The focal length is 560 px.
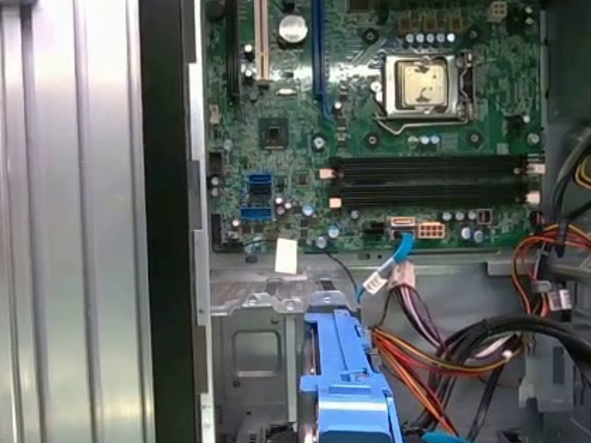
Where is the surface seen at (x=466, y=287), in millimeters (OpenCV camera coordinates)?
(130, 50, 421)

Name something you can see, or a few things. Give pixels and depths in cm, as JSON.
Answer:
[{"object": "blue carrier", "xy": [349, 412], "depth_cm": 13.2}]

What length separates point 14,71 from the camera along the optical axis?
16.81 inches

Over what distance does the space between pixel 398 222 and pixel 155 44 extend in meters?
0.217

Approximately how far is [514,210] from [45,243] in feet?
1.162

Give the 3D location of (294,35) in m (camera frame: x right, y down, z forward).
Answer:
(-0.001, -0.132, 0.403)

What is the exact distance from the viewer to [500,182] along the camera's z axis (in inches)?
15.95

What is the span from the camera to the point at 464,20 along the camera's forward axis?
408 millimetres

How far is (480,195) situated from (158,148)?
0.814 feet

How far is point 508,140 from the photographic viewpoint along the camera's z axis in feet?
1.344

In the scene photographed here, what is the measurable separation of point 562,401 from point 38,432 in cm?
38.6

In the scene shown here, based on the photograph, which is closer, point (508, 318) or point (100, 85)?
point (508, 318)

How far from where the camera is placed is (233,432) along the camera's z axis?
1.382 feet

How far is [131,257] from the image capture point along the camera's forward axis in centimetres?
42.9

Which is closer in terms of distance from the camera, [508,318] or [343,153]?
[508,318]

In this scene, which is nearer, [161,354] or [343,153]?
[161,354]

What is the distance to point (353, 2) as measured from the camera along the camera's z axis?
1.338ft

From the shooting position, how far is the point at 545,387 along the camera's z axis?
1.206 feet
